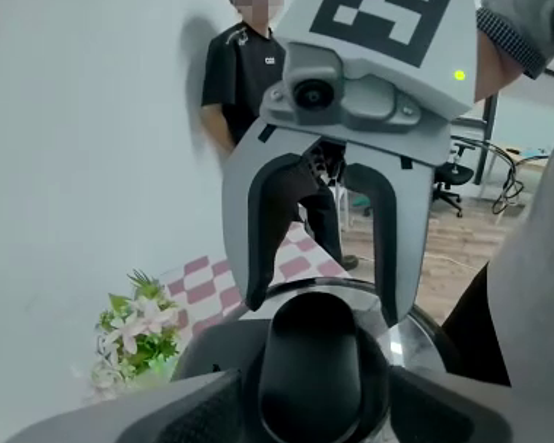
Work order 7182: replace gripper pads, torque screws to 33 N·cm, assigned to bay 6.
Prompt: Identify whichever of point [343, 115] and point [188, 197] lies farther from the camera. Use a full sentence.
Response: Of point [343, 115] and point [188, 197], the more distant from the viewpoint is point [188, 197].

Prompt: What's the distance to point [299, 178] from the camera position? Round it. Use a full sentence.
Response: In camera coordinates, point [299, 178] has a depth of 0.15 meters.

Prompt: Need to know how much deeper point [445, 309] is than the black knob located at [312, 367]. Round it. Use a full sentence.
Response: The depth of point [445, 309] exceeds that of the black knob located at [312, 367] by 0.95 meters.

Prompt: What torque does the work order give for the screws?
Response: The work order gives 33 N·cm.

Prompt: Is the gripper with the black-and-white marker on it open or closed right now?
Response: It's open, with a gap between the jaws.

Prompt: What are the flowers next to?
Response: the pink and white checkered cloth

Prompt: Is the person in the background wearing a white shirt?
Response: No, the person's shirt is black.

